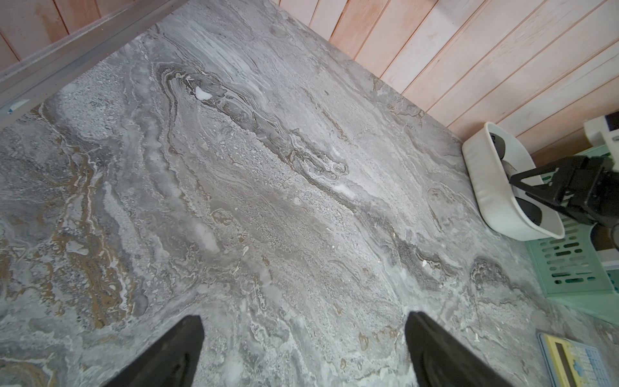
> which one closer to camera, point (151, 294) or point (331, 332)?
Point (151, 294).
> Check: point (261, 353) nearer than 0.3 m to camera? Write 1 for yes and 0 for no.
1
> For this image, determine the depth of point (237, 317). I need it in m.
0.196 m.
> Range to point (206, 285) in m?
0.196 m.
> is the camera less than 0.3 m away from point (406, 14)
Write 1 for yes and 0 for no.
0
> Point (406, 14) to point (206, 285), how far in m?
0.515 m.
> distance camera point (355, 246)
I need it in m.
0.278 m.
